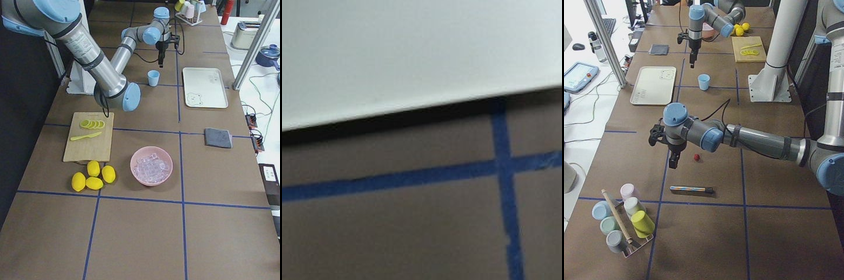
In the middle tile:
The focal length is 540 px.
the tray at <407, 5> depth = 13.9 inches
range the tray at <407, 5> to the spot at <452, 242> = 6.0 inches
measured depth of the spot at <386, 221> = 13.5 inches
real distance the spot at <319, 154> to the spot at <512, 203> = 5.0 inches
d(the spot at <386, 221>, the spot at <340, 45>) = 4.6 inches
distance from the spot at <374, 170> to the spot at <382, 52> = 2.9 inches
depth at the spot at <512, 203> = 12.8 inches
